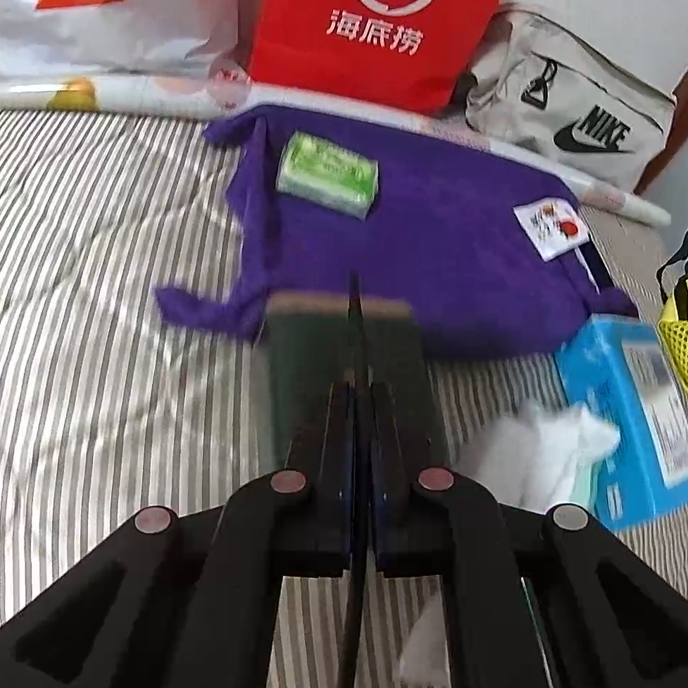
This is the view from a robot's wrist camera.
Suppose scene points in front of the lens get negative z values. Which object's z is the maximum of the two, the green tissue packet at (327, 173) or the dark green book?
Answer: the dark green book
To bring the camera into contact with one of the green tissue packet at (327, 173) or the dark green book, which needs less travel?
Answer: the dark green book
